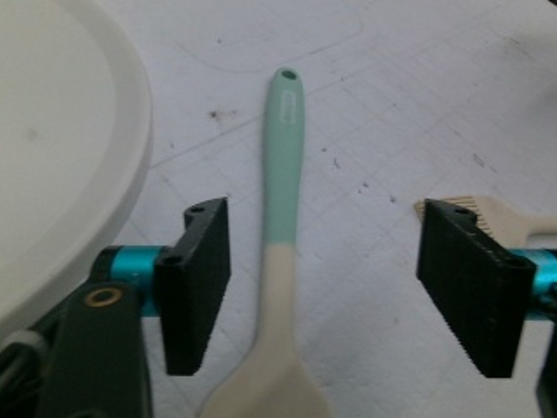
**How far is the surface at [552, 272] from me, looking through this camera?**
2.8 in

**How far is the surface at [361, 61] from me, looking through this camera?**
9.2 in

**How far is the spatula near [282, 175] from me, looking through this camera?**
6.2 in

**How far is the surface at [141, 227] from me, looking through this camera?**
5.1 in

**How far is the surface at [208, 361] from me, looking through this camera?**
4.4 in

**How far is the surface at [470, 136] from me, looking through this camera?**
8.7 in

